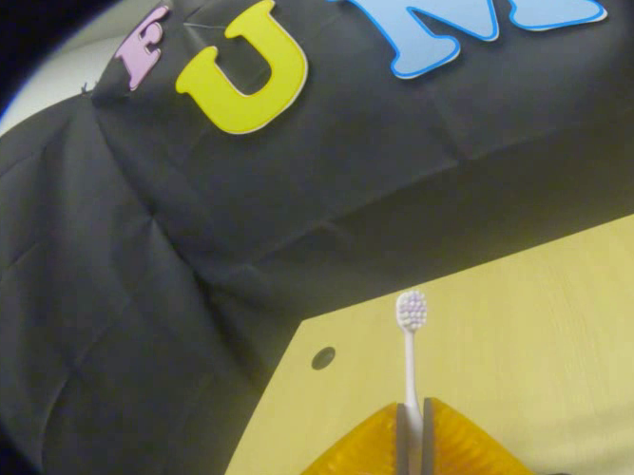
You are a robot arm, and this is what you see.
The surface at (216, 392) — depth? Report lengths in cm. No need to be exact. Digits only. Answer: 83
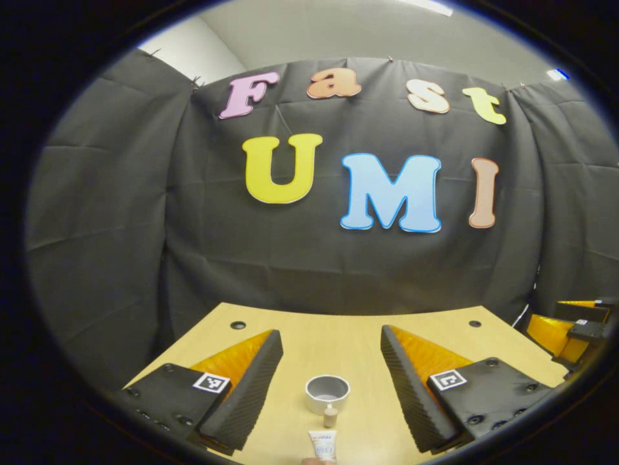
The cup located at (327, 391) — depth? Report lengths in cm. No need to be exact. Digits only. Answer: 29
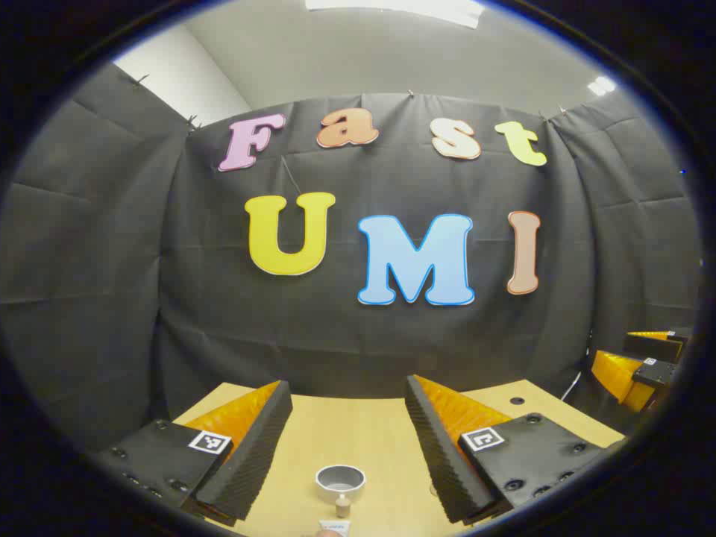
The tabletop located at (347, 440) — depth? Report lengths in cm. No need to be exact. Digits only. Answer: 48
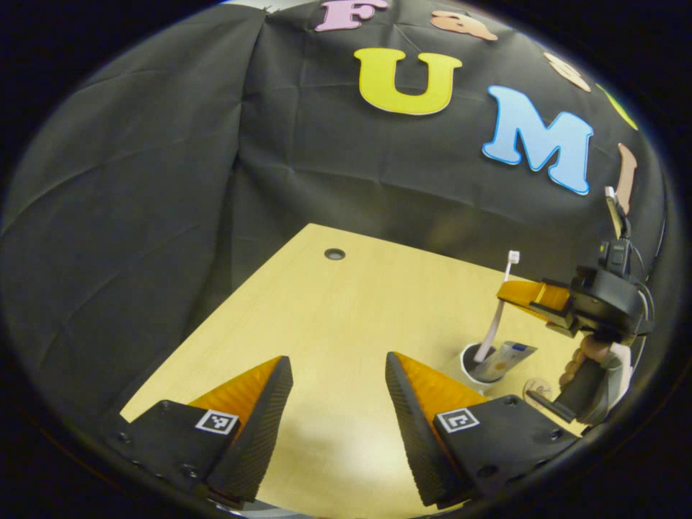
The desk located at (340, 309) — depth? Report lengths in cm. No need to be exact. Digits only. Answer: 45
